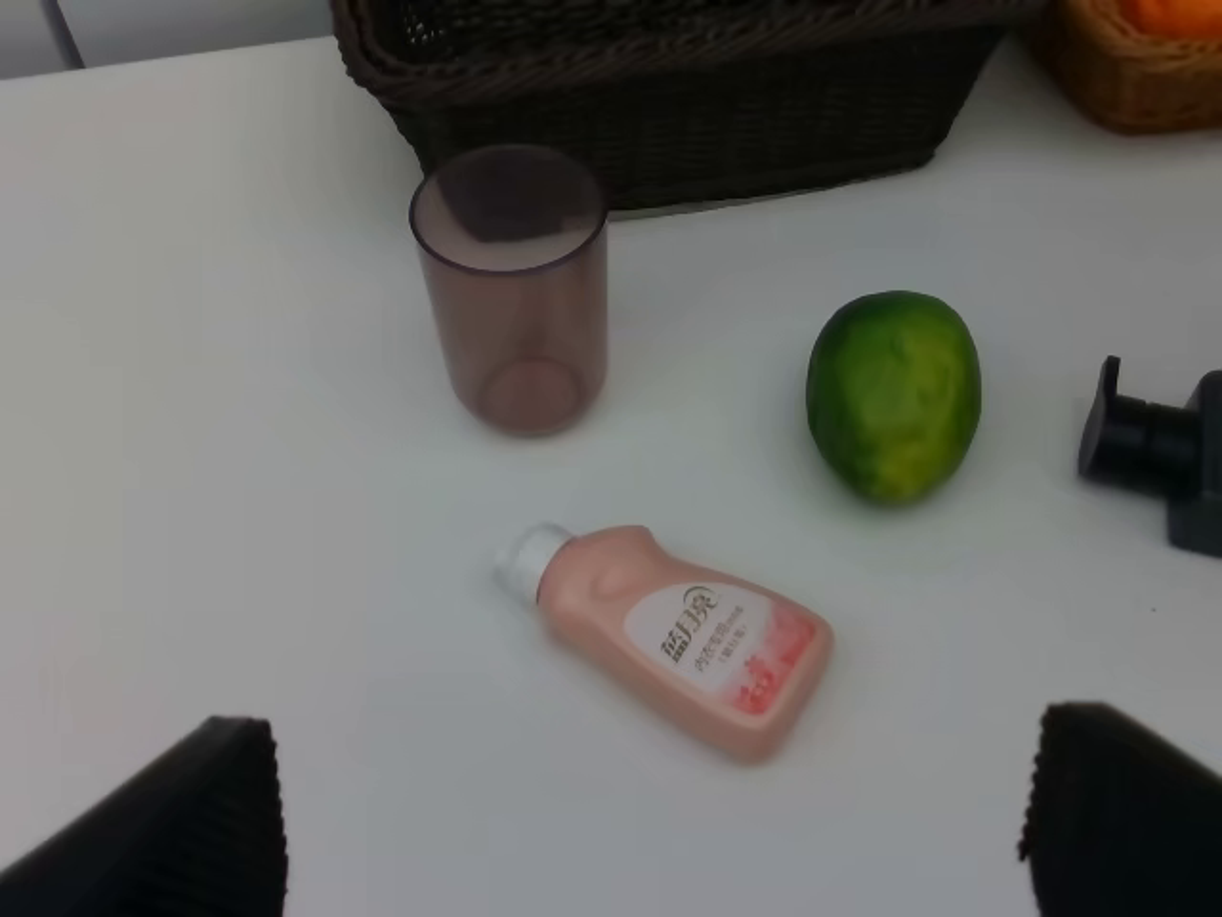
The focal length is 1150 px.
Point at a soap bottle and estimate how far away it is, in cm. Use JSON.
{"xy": [680, 637], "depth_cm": 37.6}
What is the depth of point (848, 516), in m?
0.444
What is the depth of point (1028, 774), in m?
0.383
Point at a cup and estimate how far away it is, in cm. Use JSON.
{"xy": [514, 287], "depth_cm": 38.8}
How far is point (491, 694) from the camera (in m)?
0.400
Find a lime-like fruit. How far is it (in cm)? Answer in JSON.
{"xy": [894, 390], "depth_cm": 40.8}
